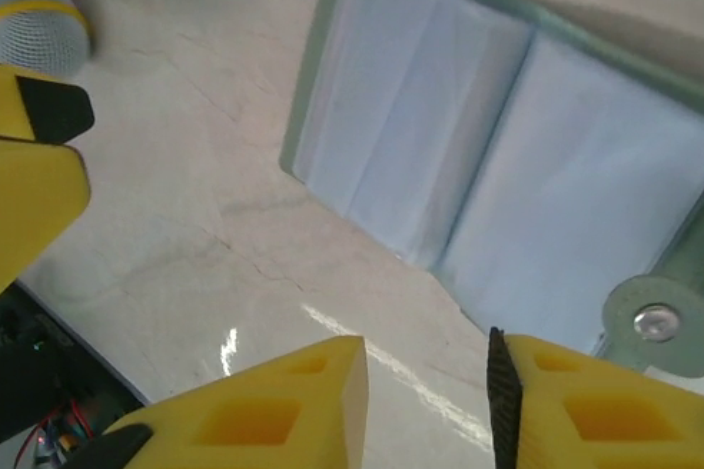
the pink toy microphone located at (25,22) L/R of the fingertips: left
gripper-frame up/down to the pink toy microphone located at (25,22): up 9 millimeters
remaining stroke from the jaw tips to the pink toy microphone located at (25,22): 205 millimeters
